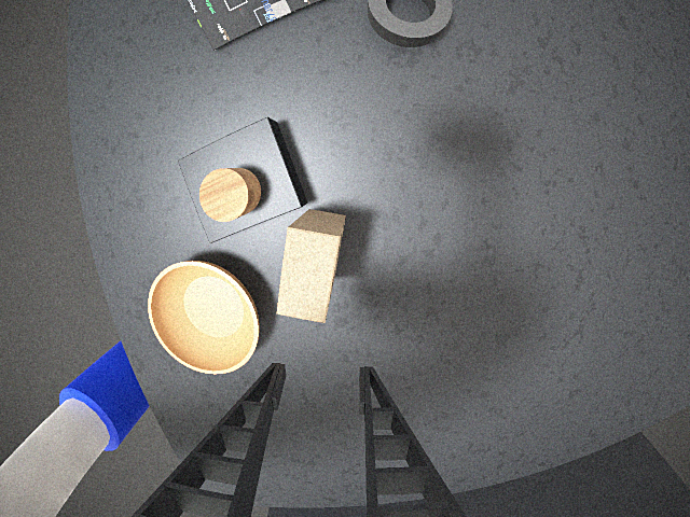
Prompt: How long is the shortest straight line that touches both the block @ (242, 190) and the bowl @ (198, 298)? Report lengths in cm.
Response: 1.3

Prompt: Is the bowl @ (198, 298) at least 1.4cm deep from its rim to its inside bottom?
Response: yes

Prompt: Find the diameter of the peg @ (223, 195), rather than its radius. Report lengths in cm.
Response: 2.9

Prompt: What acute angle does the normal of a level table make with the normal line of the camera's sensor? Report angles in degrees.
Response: 15

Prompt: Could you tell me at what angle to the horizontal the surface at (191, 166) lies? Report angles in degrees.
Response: 0

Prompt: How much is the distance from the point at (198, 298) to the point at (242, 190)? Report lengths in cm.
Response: 11.3

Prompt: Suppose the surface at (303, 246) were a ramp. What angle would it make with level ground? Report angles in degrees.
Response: 0

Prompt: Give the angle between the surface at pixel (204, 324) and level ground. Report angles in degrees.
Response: 0

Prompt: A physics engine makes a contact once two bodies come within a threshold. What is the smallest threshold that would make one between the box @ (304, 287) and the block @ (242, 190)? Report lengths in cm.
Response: 0.4

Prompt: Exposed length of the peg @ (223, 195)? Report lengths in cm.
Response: 2.5

